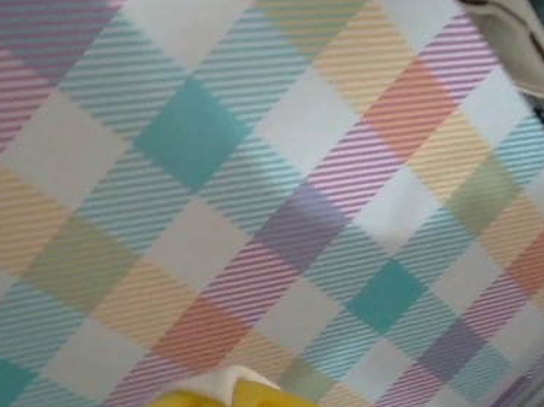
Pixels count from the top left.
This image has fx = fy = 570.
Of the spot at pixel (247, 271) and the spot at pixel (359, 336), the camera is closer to the spot at pixel (247, 271).
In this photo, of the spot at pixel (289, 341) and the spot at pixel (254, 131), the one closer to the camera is the spot at pixel (254, 131).
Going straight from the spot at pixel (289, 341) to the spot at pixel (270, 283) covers 9.5 centimeters.
